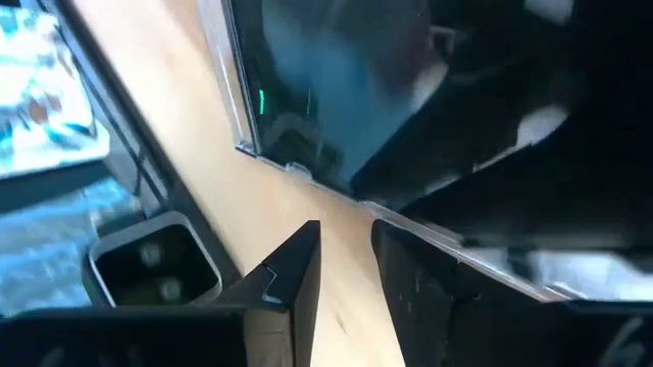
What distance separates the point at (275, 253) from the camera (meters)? 0.080
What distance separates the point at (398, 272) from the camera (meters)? 0.088
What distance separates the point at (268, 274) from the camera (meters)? 0.068
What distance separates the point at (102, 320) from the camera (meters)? 0.033
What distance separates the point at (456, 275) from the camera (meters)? 0.069
